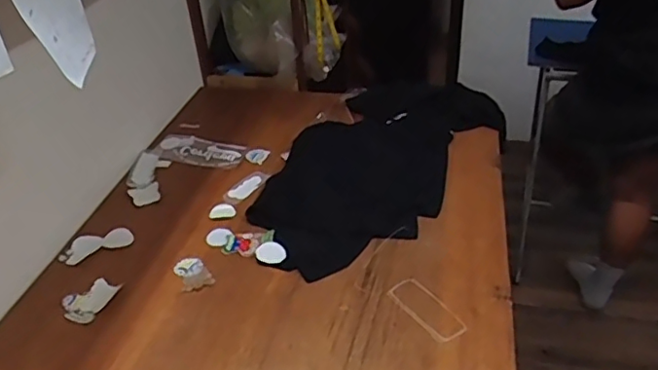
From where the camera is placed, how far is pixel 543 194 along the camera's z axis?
221.2 cm

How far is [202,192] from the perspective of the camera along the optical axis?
4.475ft

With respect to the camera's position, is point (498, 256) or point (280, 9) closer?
point (498, 256)

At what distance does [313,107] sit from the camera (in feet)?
5.33

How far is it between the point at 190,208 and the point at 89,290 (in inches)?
11.49

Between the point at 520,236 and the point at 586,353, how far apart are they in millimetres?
586

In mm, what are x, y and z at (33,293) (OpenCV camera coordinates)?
(-568, 209, 1134)

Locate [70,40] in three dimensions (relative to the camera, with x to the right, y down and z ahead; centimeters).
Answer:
(-31.1, -17.4, 71.0)

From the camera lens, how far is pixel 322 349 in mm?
978

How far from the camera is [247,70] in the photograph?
1.83m

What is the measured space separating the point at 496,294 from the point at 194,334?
21.29 inches

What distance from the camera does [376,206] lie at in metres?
1.31

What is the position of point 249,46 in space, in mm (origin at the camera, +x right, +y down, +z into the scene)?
(-237, -415, 1762)

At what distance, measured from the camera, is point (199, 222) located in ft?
4.16

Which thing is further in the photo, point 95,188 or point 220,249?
point 95,188

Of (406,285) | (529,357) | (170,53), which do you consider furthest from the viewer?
(529,357)

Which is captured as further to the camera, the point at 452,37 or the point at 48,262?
the point at 452,37

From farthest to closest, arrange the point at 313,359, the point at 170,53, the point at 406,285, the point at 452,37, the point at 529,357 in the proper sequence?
the point at 452,37
the point at 529,357
the point at 170,53
the point at 406,285
the point at 313,359

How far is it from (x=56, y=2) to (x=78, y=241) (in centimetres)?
66.2

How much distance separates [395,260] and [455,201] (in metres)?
0.24

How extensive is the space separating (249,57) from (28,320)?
3.293 ft

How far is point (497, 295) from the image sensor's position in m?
1.07

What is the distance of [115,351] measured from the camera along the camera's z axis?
38.97 inches
